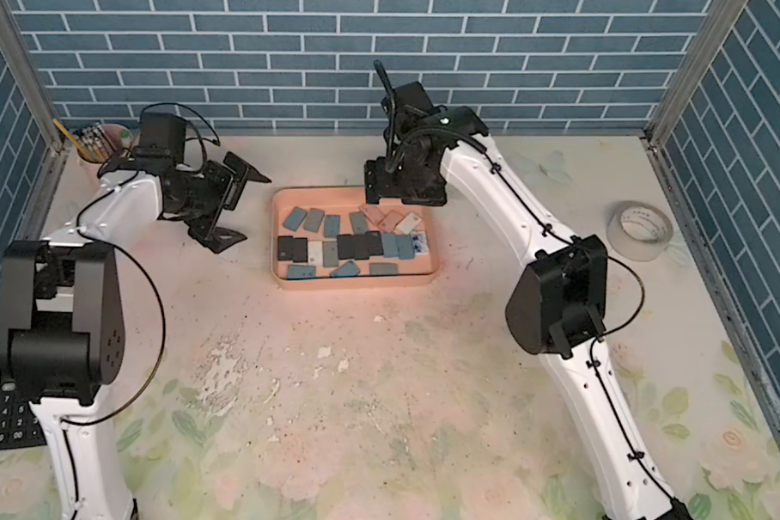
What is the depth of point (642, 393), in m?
0.91
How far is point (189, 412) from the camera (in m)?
0.89
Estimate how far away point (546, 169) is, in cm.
118.6
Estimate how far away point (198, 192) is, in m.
0.86
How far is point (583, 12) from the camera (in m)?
1.06
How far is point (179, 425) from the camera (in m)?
0.88
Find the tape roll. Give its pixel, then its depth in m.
(638, 230), 1.100 m
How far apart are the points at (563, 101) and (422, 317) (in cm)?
53.4
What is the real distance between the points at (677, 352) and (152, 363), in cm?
78.7
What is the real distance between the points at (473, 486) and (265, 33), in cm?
77.6
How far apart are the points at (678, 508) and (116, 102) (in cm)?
108.1
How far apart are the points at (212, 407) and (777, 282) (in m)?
0.85
